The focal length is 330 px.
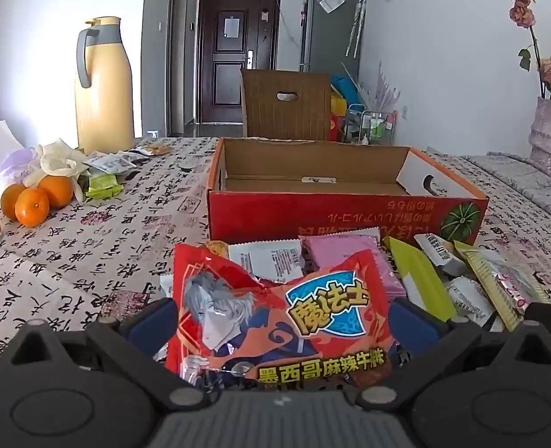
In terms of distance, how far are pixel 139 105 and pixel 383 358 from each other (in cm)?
290.1

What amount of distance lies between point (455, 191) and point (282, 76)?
1059 mm

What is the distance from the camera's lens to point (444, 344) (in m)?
0.077

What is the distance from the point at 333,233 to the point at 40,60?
3.368 metres

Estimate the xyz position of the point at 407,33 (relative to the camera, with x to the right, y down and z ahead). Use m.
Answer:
(0.881, -1.283, 1.828)

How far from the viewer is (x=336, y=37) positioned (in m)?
2.785

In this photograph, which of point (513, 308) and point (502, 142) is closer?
point (513, 308)

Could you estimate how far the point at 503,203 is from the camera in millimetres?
519

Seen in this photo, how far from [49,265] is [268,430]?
33.9cm

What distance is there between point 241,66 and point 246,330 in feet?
16.064

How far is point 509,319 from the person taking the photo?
20.7 centimetres

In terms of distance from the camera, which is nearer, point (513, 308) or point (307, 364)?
point (307, 364)

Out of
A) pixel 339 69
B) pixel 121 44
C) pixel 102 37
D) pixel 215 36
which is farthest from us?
pixel 215 36

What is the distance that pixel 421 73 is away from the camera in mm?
1701

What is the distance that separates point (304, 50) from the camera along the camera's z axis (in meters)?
2.899

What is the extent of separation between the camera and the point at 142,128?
8.819 feet

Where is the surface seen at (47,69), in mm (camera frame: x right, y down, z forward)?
(-2152, -1437, 2286)

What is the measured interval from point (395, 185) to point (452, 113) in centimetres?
118.5

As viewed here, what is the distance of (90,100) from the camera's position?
1.912ft

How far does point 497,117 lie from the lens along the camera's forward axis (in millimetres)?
1062

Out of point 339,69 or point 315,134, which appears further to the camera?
point 339,69

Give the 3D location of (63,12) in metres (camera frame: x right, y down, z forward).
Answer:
(-1.944, -1.904, 2.062)

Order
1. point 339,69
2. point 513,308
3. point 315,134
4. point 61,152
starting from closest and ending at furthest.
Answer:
point 513,308, point 61,152, point 315,134, point 339,69
